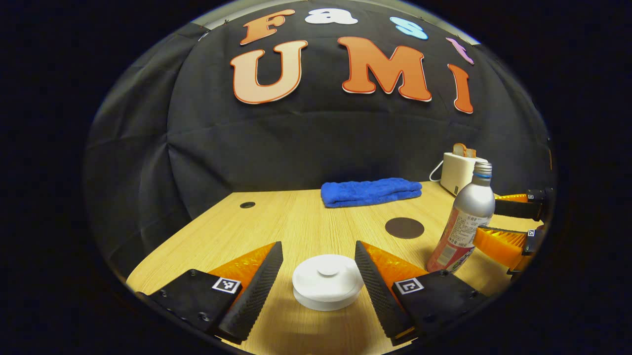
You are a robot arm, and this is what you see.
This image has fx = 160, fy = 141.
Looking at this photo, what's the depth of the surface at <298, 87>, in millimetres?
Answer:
468 millimetres
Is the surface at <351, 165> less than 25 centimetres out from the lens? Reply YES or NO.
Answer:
NO
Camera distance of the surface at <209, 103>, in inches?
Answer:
18.7 inches
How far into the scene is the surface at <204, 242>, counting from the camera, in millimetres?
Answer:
275 millimetres
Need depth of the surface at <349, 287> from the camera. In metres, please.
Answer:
0.128 metres
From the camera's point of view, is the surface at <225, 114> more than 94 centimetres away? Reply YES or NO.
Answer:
NO
